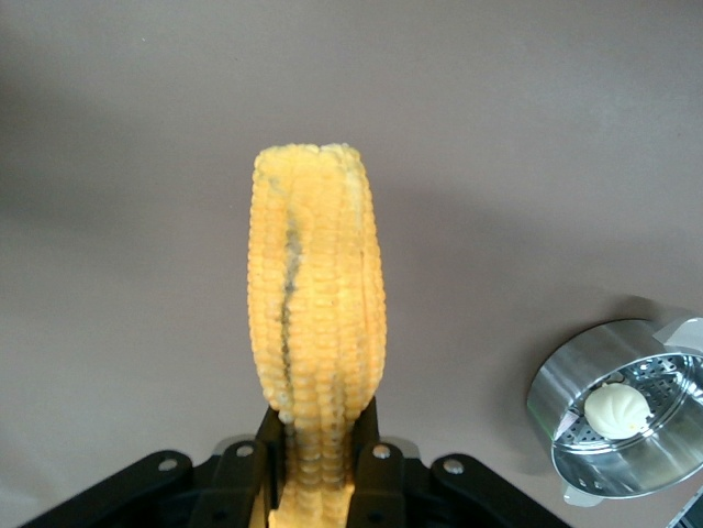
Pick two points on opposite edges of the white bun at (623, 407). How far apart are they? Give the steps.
True span ≈ 7.8 cm
Edges: (590, 424), (644, 397)
Span in the image = √((644 - 590)² + (424 - 397)²) = 60 px
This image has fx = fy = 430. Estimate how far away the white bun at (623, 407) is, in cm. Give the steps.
Depth = focal length × true span / span in the image = 430 × 7.8 / 60 = 55.9 cm
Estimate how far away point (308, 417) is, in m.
0.129
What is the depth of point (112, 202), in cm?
45.5
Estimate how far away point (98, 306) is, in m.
0.503
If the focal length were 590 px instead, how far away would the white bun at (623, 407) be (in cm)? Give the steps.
Depth = focal length × true span / span in the image = 590 × 7.8 / 60 = 76.7 cm
